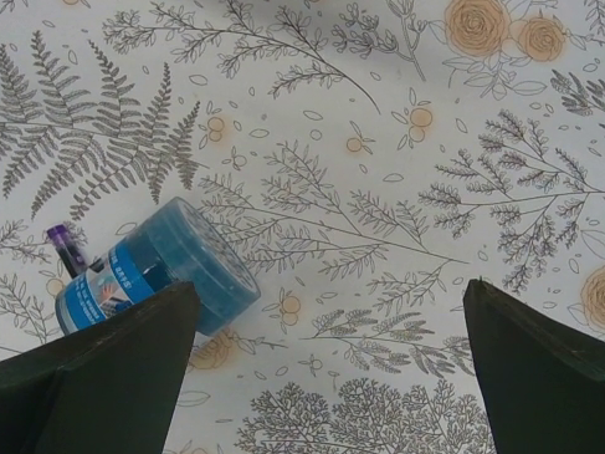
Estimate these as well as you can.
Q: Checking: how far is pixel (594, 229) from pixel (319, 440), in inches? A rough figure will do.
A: 8 inches.
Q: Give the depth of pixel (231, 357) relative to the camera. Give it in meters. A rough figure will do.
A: 0.27 meters.
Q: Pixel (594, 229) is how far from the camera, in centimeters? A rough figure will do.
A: 28 centimeters.
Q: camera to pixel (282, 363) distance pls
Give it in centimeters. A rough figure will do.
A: 28 centimeters.
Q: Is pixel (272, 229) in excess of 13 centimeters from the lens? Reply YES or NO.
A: YES.
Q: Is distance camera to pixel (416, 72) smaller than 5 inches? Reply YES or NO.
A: NO.
